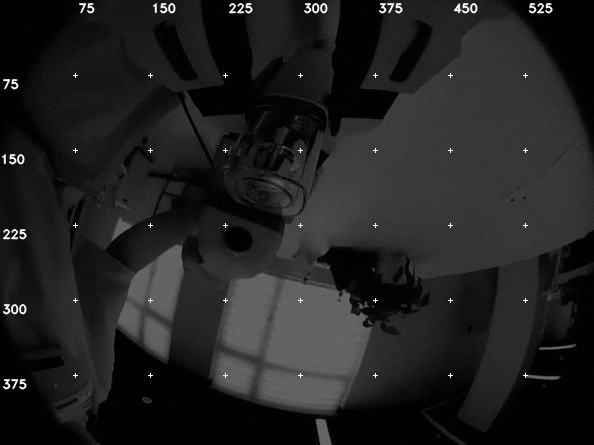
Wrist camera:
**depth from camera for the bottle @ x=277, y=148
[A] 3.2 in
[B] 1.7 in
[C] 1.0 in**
A

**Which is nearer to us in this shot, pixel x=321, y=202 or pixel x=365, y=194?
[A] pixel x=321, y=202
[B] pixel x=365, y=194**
B

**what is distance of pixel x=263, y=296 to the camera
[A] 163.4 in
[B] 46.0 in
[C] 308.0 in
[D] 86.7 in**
D

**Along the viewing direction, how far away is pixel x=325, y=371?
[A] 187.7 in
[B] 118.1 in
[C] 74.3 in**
C

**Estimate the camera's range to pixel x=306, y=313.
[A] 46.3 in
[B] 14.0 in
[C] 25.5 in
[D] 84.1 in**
D

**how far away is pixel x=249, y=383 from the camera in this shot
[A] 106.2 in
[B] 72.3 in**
B

